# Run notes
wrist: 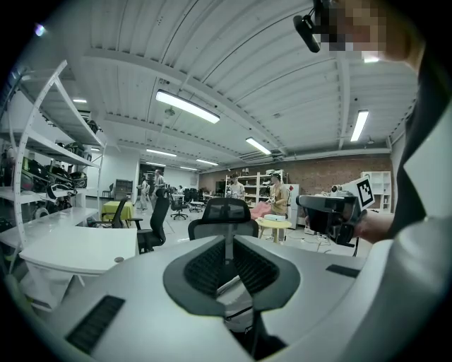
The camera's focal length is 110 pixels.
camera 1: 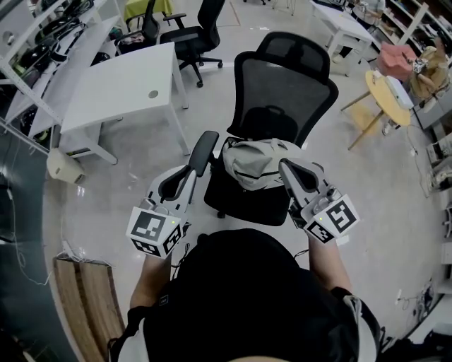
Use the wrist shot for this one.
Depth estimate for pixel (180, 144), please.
12.9 feet
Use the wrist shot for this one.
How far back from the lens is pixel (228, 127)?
9.1 feet
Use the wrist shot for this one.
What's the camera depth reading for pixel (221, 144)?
12.9 feet
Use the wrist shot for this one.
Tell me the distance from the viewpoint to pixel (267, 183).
12.9 feet
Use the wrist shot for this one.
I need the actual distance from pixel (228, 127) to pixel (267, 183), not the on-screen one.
8.2 feet
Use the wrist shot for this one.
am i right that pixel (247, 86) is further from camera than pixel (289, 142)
no
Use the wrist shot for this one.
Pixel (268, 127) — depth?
8.5 feet
